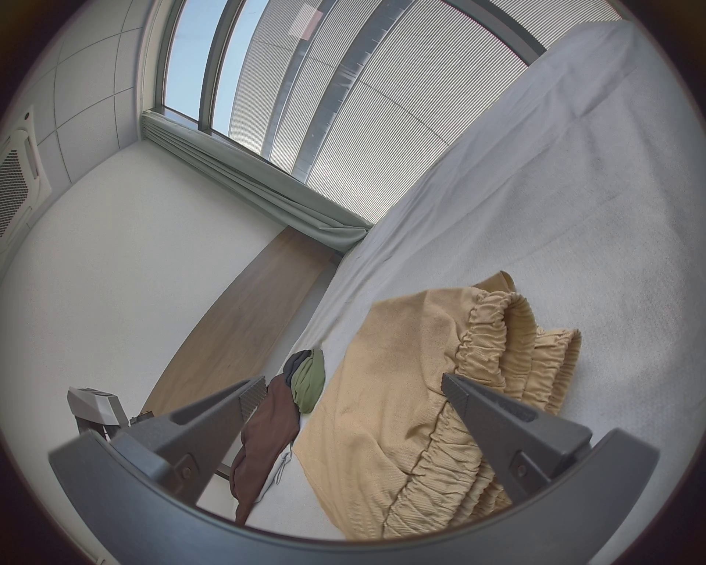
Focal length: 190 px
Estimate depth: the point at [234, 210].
118.8 centimetres
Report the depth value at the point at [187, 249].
91.7 centimetres
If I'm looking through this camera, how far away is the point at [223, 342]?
79.6 centimetres
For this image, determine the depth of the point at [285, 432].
32.0 centimetres
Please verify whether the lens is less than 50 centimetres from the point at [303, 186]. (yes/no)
No
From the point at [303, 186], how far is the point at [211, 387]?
118.1 centimetres
